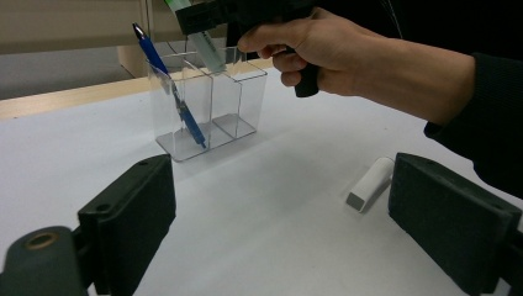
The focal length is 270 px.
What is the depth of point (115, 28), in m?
1.44
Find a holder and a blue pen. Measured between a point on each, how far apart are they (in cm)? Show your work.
Holder: pixel (222, 95), depth: about 29.3 cm
Blue pen: pixel (146, 45), depth: about 26.4 cm
Offset across the image: about 8.5 cm
Depth offset = 29.3 - 26.4 = 2.9 cm
Straight-line distance = sqrt(offset across the image^2 + depth offset^2) = sqrt(8.5^2 + 2.9^2) = 9.0 cm
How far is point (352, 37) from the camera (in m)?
0.21
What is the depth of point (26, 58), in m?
1.93
